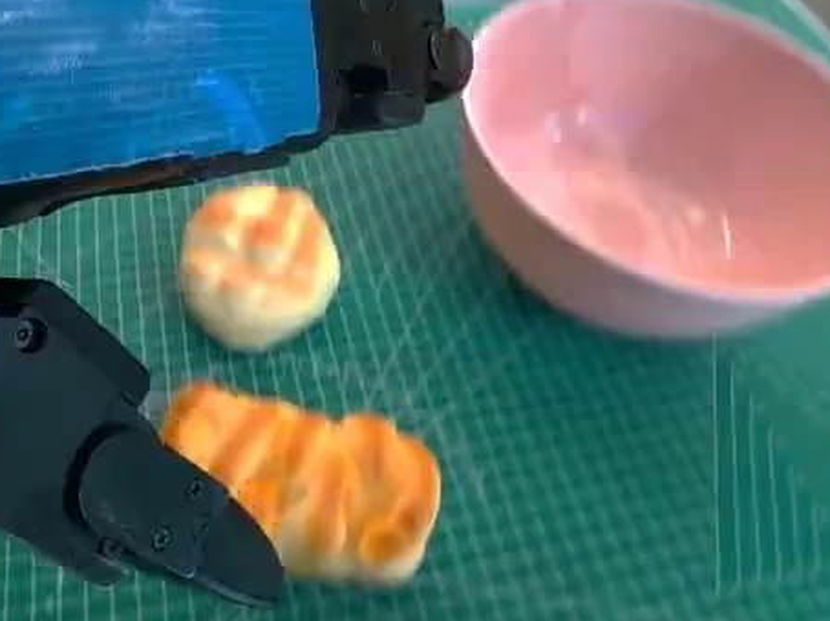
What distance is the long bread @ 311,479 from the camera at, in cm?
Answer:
Depth: 26.3 cm.
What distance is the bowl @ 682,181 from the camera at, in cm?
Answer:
Depth: 40.2 cm.
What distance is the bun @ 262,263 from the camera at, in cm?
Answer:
Depth: 32.3 cm.
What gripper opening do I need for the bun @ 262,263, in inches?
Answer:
The bun @ 262,263: about 2.9 in.
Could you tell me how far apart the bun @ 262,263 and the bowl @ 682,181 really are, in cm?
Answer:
It comes to 24.7 cm.
